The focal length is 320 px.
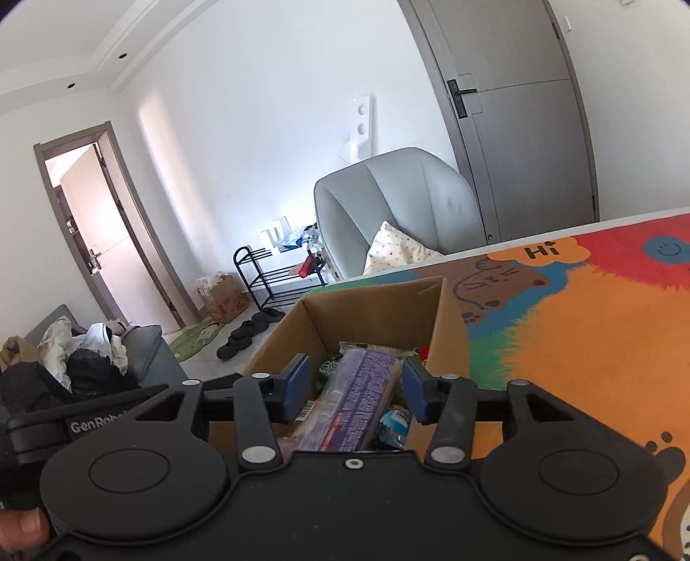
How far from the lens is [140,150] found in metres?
2.139

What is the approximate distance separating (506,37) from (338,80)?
103.6 cm

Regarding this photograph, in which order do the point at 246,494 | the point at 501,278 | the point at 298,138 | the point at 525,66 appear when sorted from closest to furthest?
the point at 246,494 < the point at 501,278 < the point at 525,66 < the point at 298,138

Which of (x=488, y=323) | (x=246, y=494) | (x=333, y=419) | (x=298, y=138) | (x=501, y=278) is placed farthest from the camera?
(x=298, y=138)

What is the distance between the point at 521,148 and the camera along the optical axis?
1569mm

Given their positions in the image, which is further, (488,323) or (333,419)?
(488,323)

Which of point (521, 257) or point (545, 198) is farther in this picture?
point (545, 198)

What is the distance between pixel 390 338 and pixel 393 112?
1.713m

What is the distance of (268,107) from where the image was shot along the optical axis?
1.806 meters

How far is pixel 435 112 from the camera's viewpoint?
63.15 inches

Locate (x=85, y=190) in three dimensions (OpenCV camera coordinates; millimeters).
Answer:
(-2544, -888, 2158)

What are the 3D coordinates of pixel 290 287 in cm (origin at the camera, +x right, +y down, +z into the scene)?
(-48.4, 2.0, 241.3)

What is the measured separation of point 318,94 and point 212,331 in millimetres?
1913

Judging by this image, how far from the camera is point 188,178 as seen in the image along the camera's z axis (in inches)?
87.00

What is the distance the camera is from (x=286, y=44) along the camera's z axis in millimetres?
1563

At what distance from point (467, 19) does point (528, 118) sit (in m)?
0.678

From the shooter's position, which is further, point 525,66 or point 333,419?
point 525,66

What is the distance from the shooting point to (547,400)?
73mm

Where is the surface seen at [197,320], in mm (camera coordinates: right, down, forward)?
(-1424, 322, 2679)

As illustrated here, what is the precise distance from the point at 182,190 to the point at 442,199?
2.213 meters

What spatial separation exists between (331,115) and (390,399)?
1.894 m

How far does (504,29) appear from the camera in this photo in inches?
48.30

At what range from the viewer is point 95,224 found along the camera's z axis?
231.6 cm
